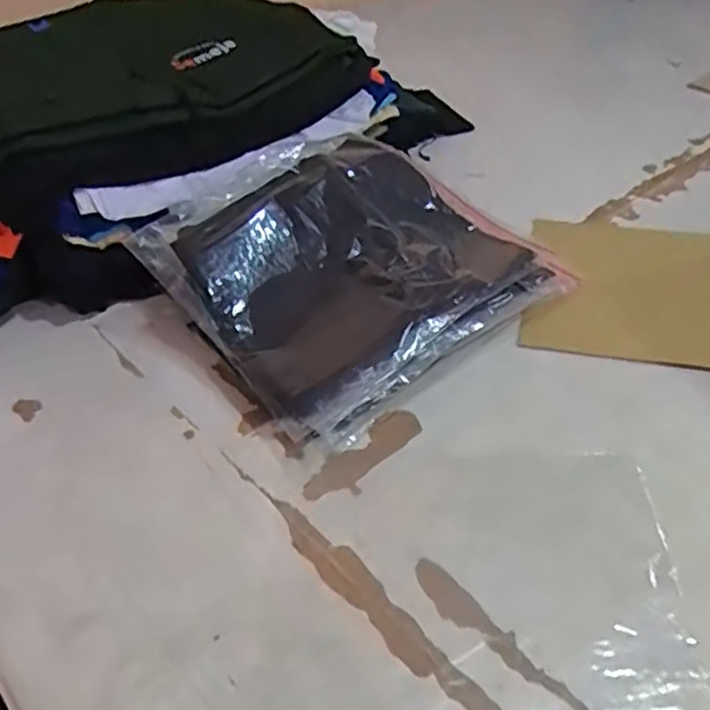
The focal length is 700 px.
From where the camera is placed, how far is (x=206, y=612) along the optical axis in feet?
1.618

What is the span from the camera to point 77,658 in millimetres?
473

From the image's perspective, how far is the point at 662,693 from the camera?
448 millimetres

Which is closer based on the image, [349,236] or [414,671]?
[414,671]

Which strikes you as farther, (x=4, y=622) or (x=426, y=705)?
(x=4, y=622)

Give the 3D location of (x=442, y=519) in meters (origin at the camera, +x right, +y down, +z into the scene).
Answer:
(0.068, 0.128, 0.545)

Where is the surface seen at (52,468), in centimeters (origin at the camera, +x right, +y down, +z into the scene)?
(-25.7, 9.7, 59.3)

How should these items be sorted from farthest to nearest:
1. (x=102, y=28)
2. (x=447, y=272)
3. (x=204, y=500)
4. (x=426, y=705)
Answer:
(x=102, y=28) > (x=447, y=272) > (x=204, y=500) > (x=426, y=705)

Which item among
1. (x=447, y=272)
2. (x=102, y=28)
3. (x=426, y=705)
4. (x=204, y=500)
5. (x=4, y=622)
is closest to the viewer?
(x=426, y=705)

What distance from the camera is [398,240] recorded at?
70.4 centimetres

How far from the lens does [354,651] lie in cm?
47.1

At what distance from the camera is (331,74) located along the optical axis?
2.936ft

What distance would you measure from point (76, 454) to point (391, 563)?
29.3 centimetres

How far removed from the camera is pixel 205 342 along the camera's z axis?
0.727 meters

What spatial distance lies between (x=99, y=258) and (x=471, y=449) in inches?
17.26

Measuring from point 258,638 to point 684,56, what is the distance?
54.33 inches

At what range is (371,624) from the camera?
1.591ft

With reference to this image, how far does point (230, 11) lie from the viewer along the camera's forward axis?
0.963 m

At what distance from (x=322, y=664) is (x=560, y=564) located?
18.7cm

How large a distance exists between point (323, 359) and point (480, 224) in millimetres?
296

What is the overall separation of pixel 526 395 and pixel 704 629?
0.243 m

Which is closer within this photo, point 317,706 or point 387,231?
point 317,706

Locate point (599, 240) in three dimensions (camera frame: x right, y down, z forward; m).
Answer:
(0.286, -0.134, 0.816)
